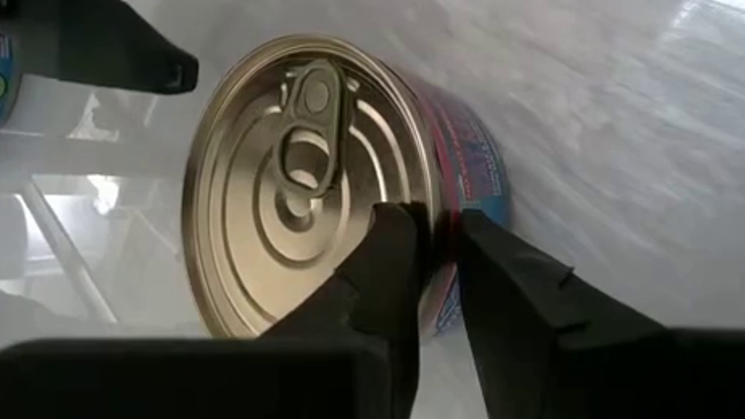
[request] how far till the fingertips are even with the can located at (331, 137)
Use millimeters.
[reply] Roughly 13 mm ahead of the tips.
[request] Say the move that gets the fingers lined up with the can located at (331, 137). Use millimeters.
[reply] Translate 23 mm to the left and 16 mm up.
